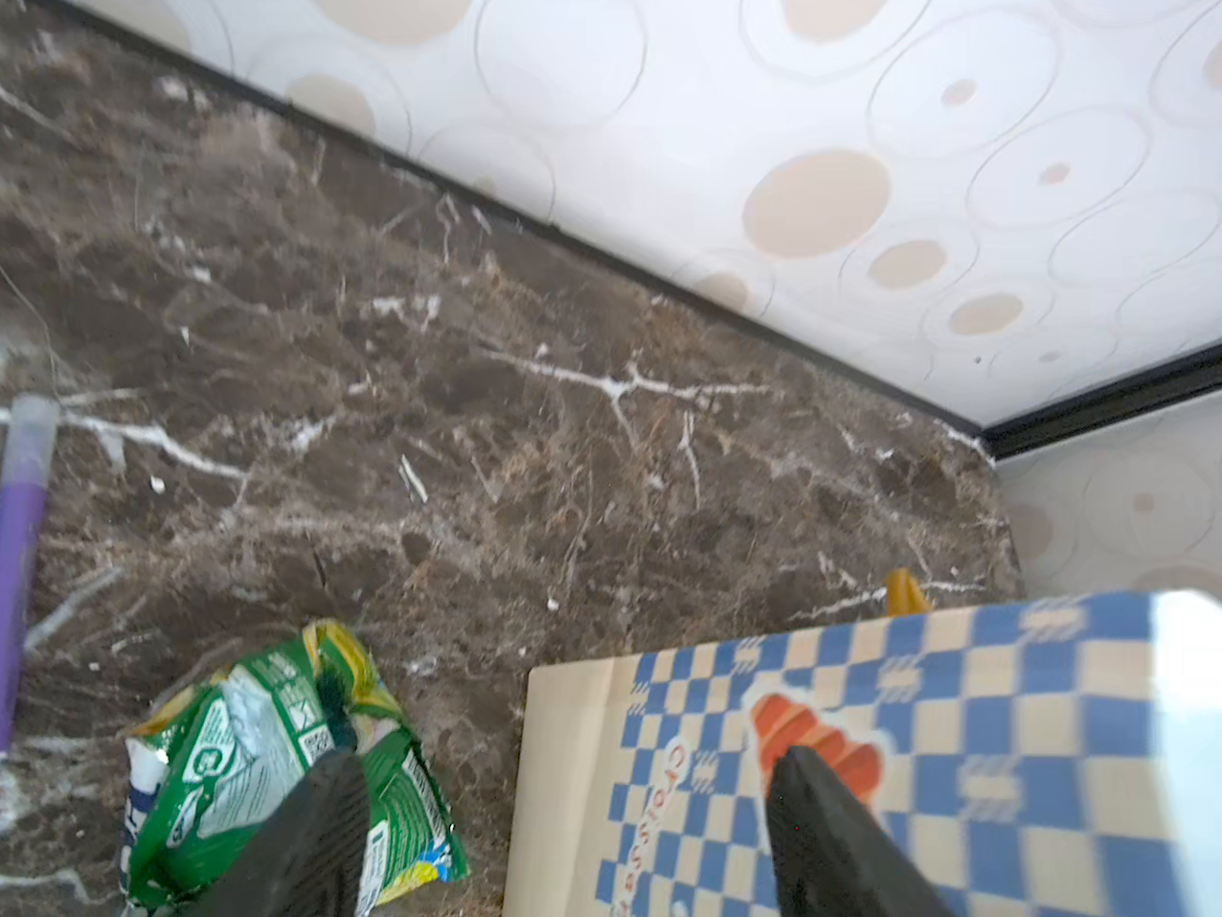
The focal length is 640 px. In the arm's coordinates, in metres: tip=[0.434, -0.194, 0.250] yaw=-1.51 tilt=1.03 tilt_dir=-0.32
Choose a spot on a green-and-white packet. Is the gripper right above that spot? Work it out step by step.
Green-and-white packet: pixel (269, 774)
Spot straight below the gripper: (273, 776)
Gap right in the picture ≈ -0.009 m
Gap up in the picture ≈ 0.002 m
Picture right, in the arm's axes = (cos(yaw), sin(yaw)) = (cos(-1.51), sin(-1.51)) = (0.061, -0.998)
Picture up, in the arm's axes = (-sin(yaw), cos(yaw)) = (0.998, 0.061)
Move = gap right × picture right + gap up × picture up = -0.009 × (0.061, -0.998) + 0.002 × (0.998, 0.061) = (0.001, 0.009) m
New position = tip + move = (0.434, -0.194) + (0.001, 0.009) = (0.435, -0.185) m
Length of the move = √(0.001² + 0.009²) = 0.009 m
Lined up (within 0.02 m)? 0.009 < 0.02, so yes
